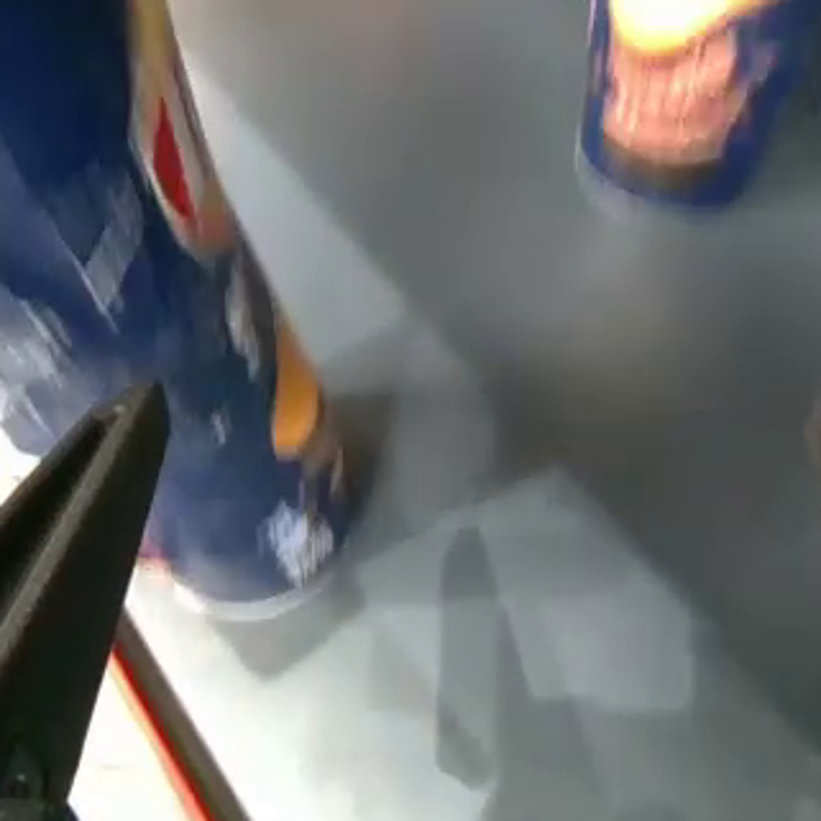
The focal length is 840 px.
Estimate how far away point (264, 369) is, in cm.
18.1
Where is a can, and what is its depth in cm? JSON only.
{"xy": [699, 37], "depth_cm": 22.8}
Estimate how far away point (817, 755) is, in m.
0.232
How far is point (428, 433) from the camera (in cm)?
28.0
